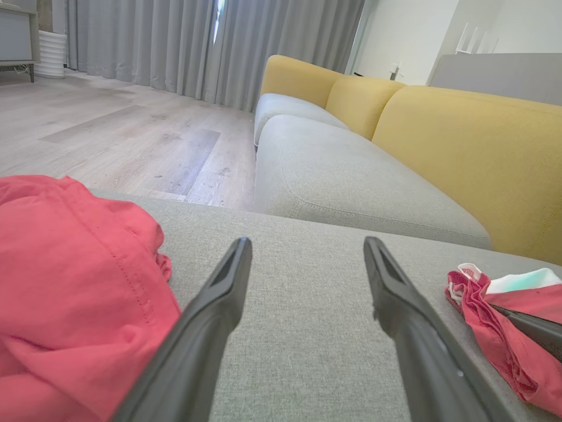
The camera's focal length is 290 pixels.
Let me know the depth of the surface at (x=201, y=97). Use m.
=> About 3.444 m.
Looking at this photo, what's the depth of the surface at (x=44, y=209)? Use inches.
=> 7.5 in.
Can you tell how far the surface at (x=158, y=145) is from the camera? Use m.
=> Estimated at 1.672 m.
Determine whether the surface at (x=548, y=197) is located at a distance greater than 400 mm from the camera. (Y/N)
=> Y
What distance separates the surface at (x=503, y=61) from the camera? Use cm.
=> Around 117.7 cm.
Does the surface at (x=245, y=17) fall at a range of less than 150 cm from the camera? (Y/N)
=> N
